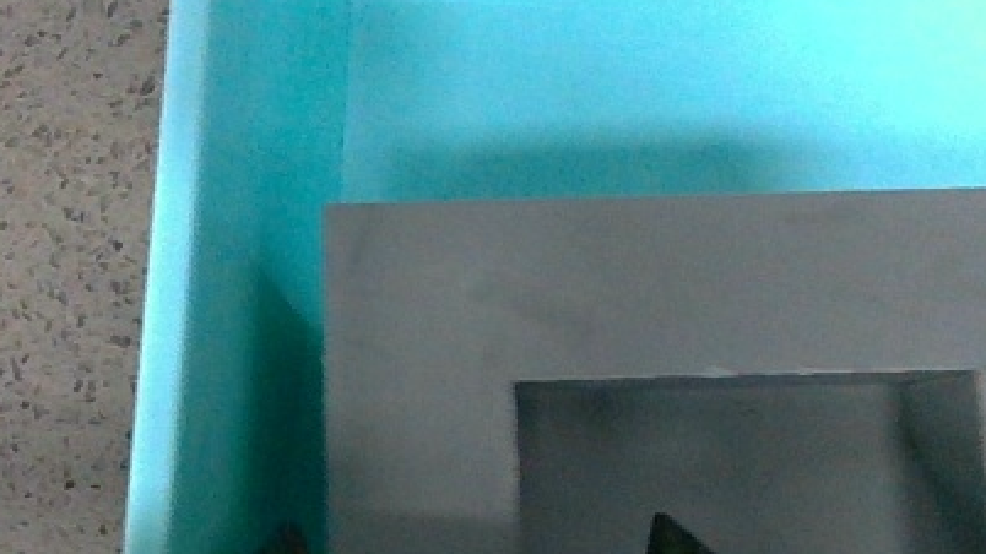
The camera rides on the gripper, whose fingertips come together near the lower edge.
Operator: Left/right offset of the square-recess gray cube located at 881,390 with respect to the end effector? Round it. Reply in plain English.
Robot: My estimate is 2 in to the right.
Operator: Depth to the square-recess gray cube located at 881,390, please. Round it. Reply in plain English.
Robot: Estimated at 4 in.
